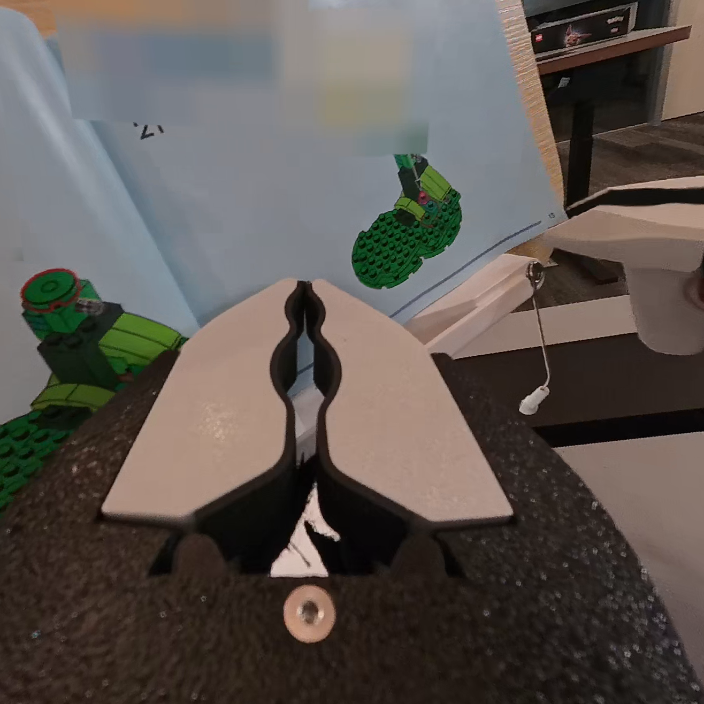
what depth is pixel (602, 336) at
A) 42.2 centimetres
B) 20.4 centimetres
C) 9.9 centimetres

A) 42.2 centimetres

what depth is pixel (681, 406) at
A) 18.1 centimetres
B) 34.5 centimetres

B) 34.5 centimetres

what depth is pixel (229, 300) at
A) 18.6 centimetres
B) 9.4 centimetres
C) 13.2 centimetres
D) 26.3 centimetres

C) 13.2 centimetres

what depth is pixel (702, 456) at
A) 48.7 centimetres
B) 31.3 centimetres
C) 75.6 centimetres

B) 31.3 centimetres

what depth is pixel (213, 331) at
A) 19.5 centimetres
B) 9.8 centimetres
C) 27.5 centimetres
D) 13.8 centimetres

B) 9.8 centimetres

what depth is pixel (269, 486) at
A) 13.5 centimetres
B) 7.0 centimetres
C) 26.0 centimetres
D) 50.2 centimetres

B) 7.0 centimetres

